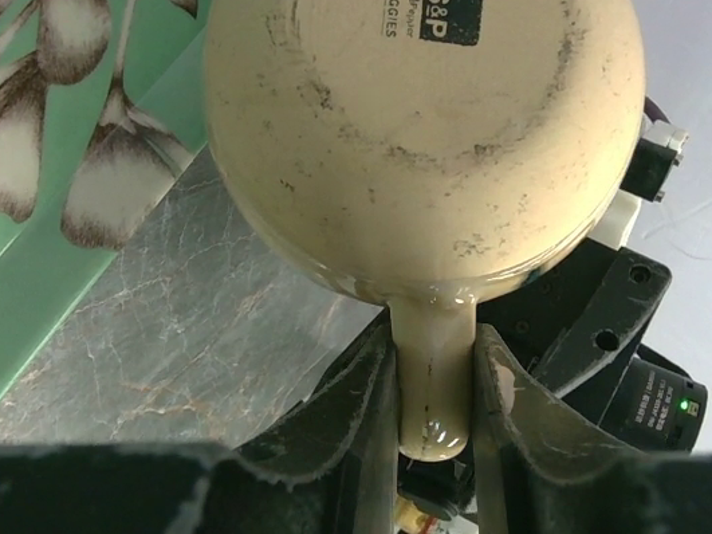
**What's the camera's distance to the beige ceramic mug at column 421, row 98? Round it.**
Maybe 0.10 metres.

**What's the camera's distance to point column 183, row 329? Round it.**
Maybe 0.24 metres.

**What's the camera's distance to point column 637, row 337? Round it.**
Maybe 0.20 metres.

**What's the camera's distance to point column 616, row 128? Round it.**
Maybe 0.11 metres.

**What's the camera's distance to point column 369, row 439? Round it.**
Maybe 0.08 metres.

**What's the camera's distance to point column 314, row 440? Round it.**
Maybe 0.08 metres.

